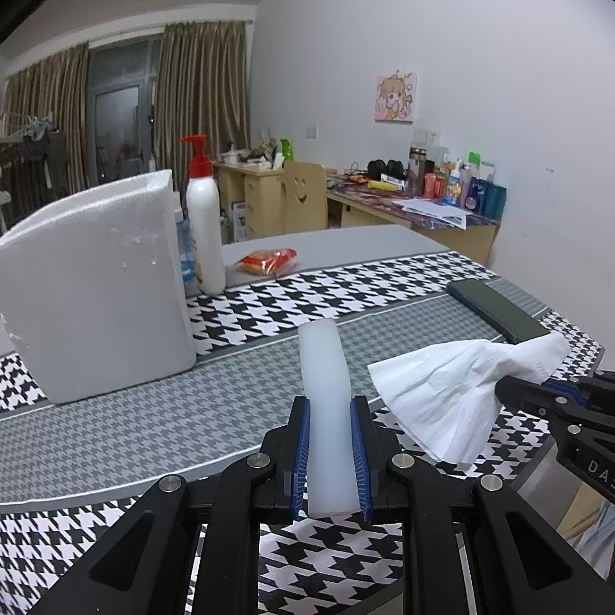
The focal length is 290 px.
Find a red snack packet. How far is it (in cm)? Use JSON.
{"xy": [267, 260], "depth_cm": 38.7}
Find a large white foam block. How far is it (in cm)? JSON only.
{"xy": [90, 294], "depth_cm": 15.5}
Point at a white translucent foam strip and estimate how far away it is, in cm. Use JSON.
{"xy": [324, 378], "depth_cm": 13.2}
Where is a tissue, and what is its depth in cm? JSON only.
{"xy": [449, 383], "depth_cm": 16.3}
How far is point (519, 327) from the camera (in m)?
0.313
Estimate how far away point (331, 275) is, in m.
0.406
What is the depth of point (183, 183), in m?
2.861
